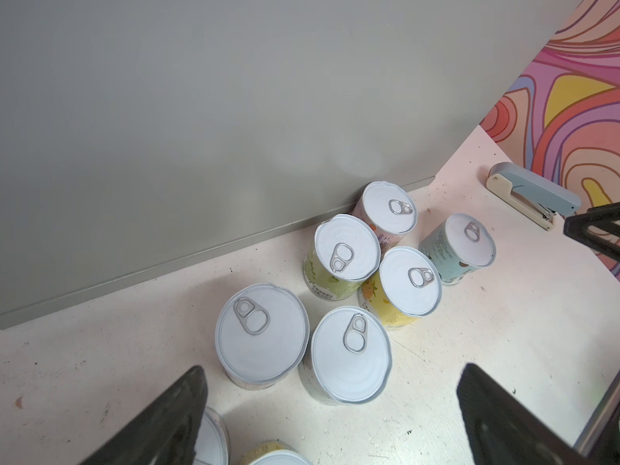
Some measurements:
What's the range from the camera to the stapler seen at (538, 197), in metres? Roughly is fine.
It's roughly 0.48 m from the lens.
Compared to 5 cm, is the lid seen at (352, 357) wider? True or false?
true
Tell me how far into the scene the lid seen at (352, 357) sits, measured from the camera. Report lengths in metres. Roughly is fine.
Approximately 0.23 m.
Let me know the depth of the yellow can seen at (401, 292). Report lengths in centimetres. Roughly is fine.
Around 27 cm.
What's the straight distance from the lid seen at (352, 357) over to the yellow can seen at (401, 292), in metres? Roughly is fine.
About 0.08 m, straight-line.
